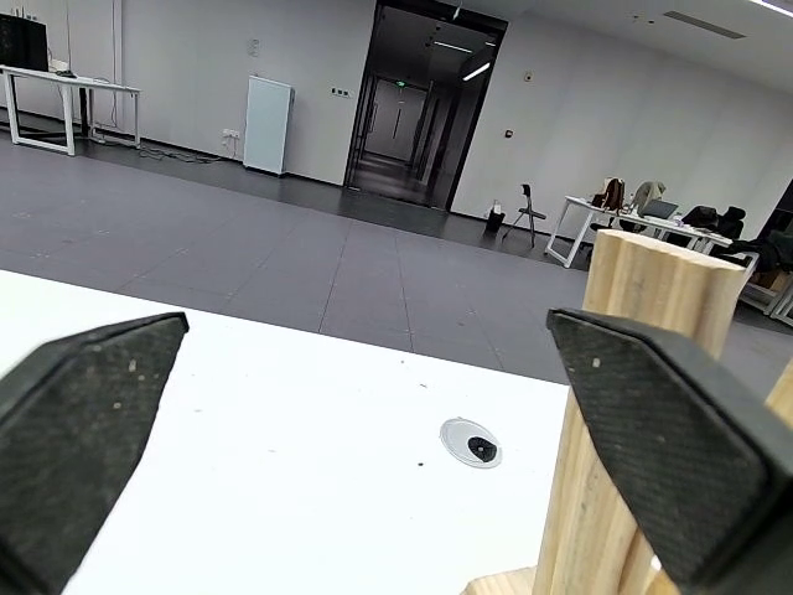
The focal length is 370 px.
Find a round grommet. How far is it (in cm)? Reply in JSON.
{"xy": [472, 445], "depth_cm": 36.9}
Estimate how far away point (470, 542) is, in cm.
27.6
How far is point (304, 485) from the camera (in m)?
0.28
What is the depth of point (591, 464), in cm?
14.0
